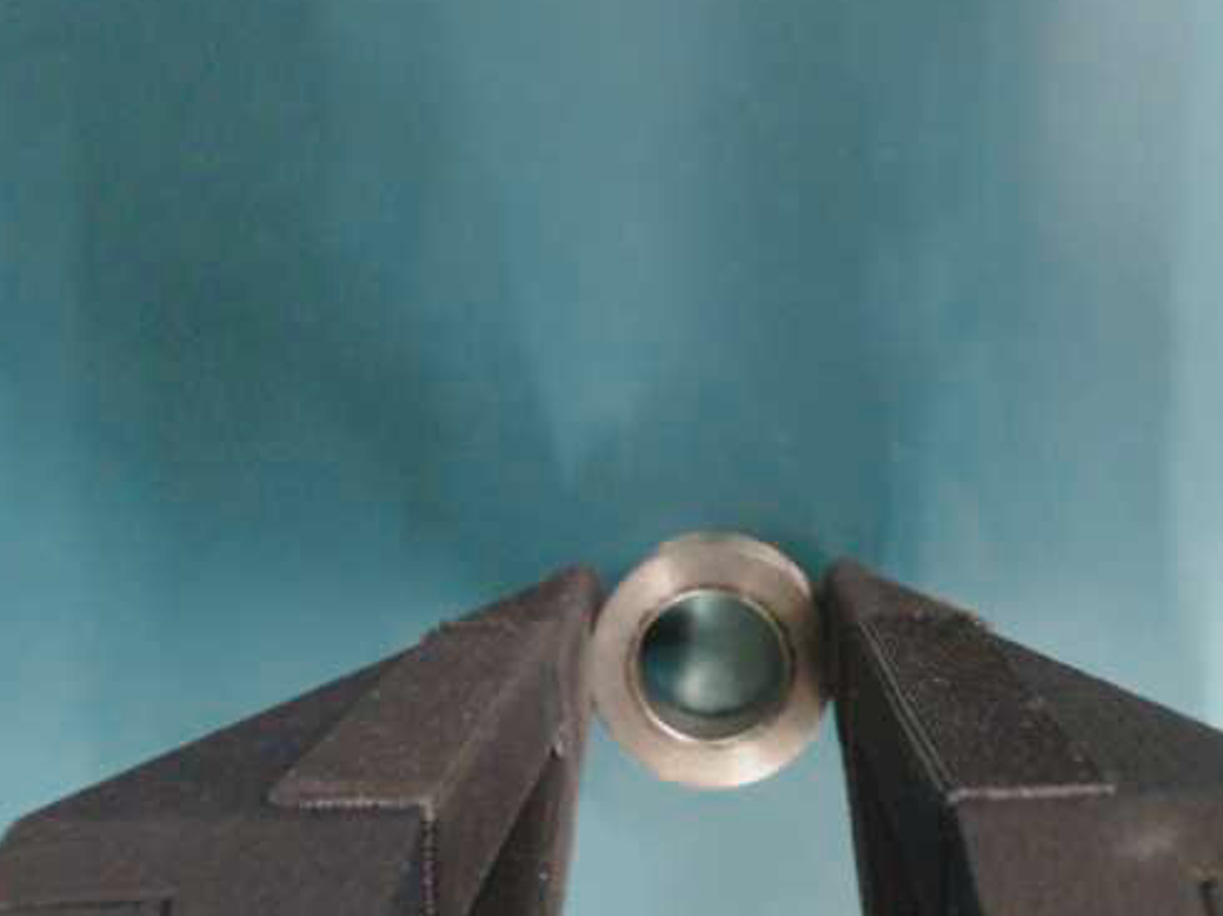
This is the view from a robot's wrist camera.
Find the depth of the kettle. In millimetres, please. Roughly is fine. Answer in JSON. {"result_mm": null}
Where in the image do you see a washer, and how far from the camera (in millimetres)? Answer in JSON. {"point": [712, 662], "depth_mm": 163}
